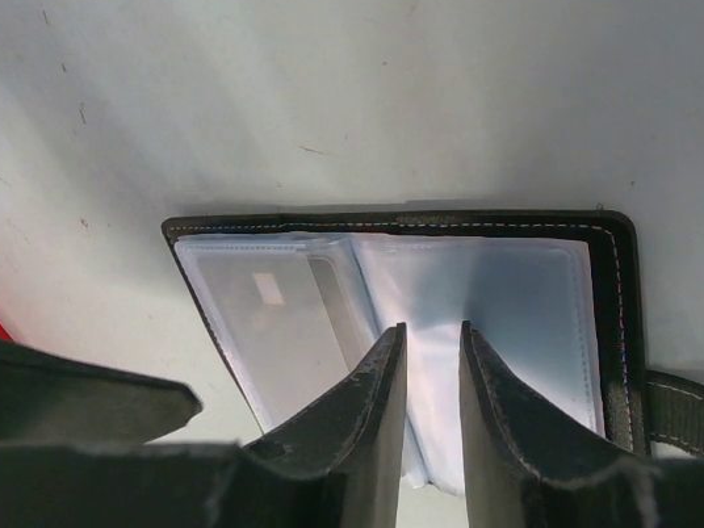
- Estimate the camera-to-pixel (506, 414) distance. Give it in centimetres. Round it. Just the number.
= 9
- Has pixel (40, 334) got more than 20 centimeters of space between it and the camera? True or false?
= True.
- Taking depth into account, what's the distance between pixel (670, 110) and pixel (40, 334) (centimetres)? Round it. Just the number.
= 36
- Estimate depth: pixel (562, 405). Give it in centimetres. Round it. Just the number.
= 14
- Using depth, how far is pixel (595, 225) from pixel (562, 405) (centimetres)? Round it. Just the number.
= 5
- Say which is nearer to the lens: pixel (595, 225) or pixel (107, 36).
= pixel (595, 225)
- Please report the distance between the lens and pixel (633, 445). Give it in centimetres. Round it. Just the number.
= 13
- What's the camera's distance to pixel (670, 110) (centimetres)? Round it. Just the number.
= 9
